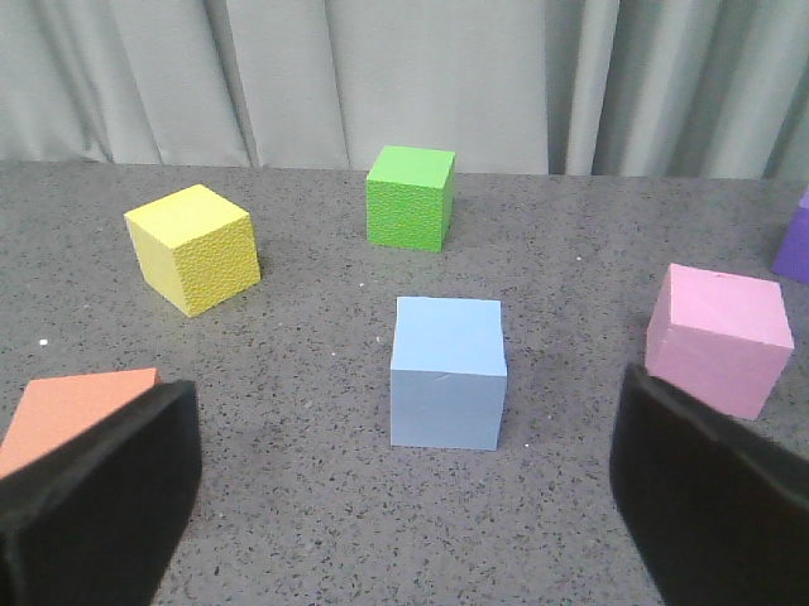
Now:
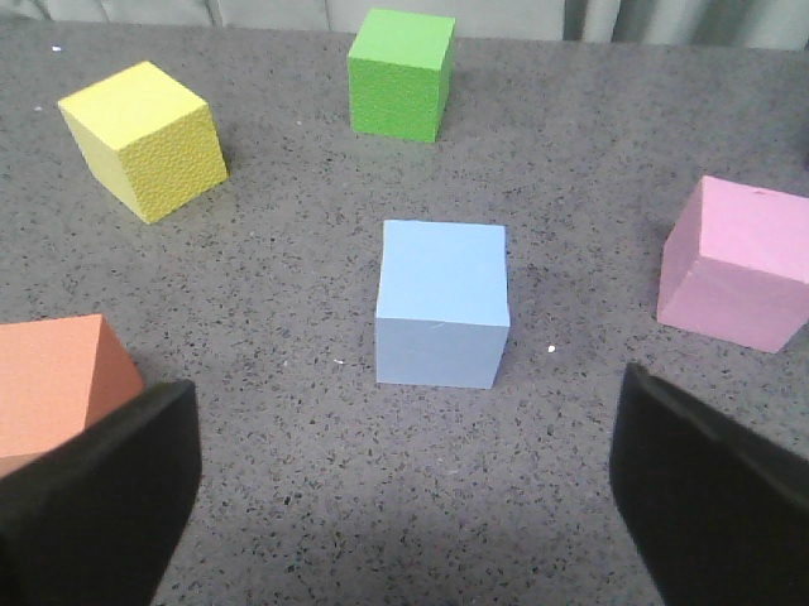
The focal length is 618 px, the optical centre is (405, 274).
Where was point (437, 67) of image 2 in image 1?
[441, 186]
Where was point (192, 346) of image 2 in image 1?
[225, 415]
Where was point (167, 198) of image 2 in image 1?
[208, 294]
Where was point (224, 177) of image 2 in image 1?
[257, 279]
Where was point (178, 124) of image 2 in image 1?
[225, 230]
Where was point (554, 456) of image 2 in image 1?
[556, 508]
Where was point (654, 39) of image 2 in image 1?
[628, 173]
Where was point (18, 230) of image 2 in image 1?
[76, 322]
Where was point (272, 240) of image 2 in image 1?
[298, 329]
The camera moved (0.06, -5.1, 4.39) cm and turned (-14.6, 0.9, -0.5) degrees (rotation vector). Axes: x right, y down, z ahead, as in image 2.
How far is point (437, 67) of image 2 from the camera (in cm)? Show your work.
Same point in image 1: (441, 186)
Lens distortion: small
With the camera's turn undone = (441, 186) rotated by (14.6, -0.9, 0.5) degrees = (435, 16)
Parallax in y = 16 - 67 = -51 px
Pixels from centre = 16 - 274 = -258 px
Depth = (focal length * move down - pixels from centre * move ahead) / parallax = (618 * (-5.1) - (-258) * 4.39) / (-51) = (-3151.8 - (-1132.62)) / (-51) = -2019.18 / (-51) = 39.6 cm
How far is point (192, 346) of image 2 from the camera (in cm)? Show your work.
Same point in image 1: (225, 415)
Lens distortion: small
With the camera's turn undone = (225, 415) rotated by (14.6, -0.9, 0.5) degrees = (218, 254)
Parallax in y = 254 - 346 = -92 px
Pixels from centre = 254 - 274 = -20 px
Depth = (focal length * move down - pixels from centre * move ahead) / parallax = (618 * (-5.1) - (-20) * 4.39) / (-92) = (-3151.8 - (-87.8)) / (-92) = -3064 / (-92) = 33.3 cm
